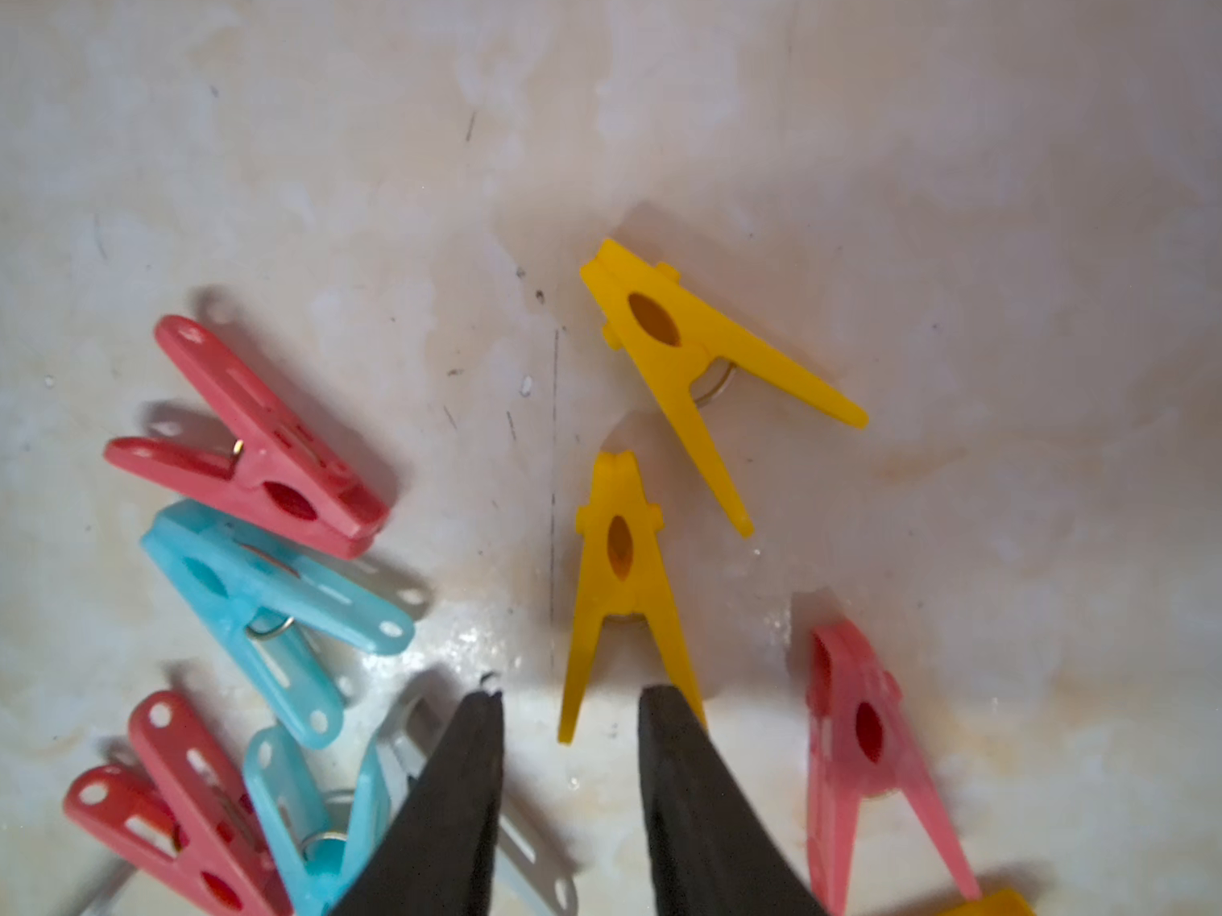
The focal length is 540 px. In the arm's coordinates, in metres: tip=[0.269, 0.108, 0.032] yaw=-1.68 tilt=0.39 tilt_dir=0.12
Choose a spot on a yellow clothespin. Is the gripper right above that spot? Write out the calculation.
Yellow clothespin: pixel (619, 586)
Spot straight below the gripper: (592, 679)
Gap right in the image ≈ 0.005 m
Gap up in the image ≈ 0.022 m
Image right, in the arm's axes = (cos(yaw), sin(yaw)) = (cos(-1.68), sin(-1.68)) = (-0.109, -0.994)
Image up, in the arm's axes = (-sin(yaw), cos(yaw)) = (0.994, -0.109)
Move = gap right × image right + gap up × image up = 0.005 × (-0.109, -0.994) + 0.022 × (0.994, -0.109) = (0.021, -0.007) m
Goal = tip + move = (0.269, 0.108) + (0.021, -0.007) = (0.290, 0.101) m
Length of the move = √(0.021² + (-0.007)²) = 0.022 m
Lined up (within 0.02 m)? 0.022 ≥ 0.02, so no
